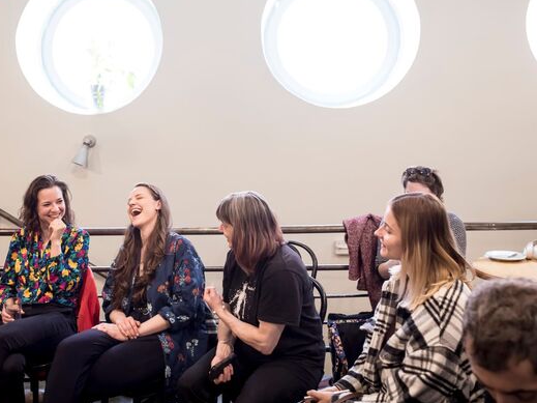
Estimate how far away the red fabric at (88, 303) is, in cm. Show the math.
Edge pixels: (89, 267), (84, 331)
Real size ≈ 30.9 cm
Size in pixels = sqrt((89 - 84)^2 + (331 - 267)^2) = 64 px
Focal length ≈ 580 px
Distance from the camera = focal length * real size / size in pixels = 580 * 30.9 / 64 = 280.0 cm
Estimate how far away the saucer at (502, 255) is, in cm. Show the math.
Edge pixels: (483, 255), (525, 255)
Real size ≈ 21.6 cm
Size in pixels = 525 - 483 = 42 px
Distance from the camera = focal length * real size / size in pixels = 580 * 21.6 / 42 = 298.3 cm
